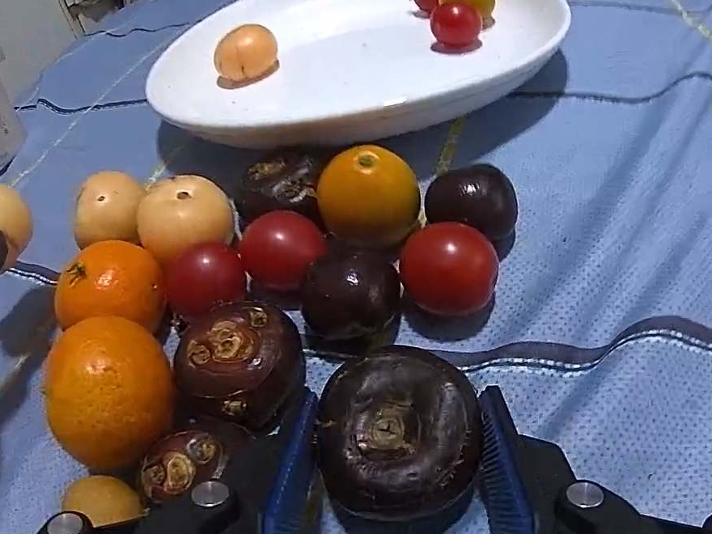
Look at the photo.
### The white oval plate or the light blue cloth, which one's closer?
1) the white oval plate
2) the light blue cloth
2

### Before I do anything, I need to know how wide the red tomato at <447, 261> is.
3.0 centimetres.

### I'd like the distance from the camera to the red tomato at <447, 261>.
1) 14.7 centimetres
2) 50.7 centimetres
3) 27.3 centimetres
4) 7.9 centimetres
1

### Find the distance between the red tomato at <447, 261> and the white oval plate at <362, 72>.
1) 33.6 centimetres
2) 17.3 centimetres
2

